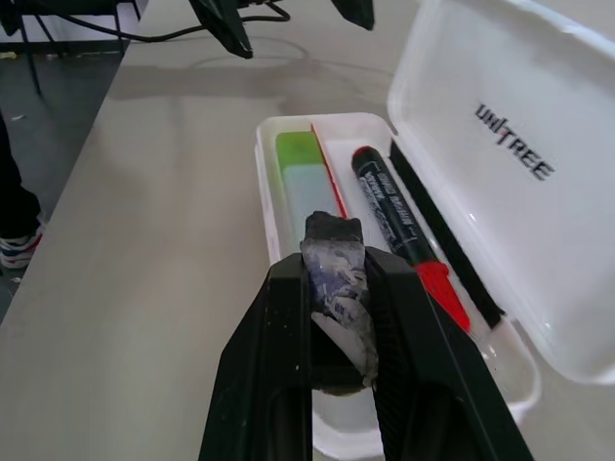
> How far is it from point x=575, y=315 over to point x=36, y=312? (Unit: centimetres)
21.8
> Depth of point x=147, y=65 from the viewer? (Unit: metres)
0.358
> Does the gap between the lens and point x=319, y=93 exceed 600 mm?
Nope.
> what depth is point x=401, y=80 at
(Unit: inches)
9.0
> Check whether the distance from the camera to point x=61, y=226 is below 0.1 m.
Nope.
